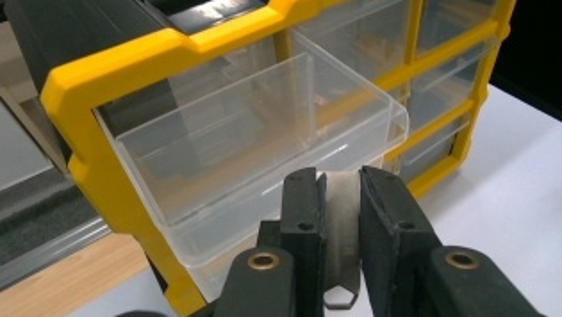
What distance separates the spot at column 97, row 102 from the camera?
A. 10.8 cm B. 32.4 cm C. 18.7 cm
C

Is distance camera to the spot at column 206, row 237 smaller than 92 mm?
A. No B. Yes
A

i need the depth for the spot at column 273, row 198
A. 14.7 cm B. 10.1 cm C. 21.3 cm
A

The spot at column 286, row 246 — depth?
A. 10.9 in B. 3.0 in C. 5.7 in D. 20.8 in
B

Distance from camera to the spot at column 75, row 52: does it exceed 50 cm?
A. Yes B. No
B

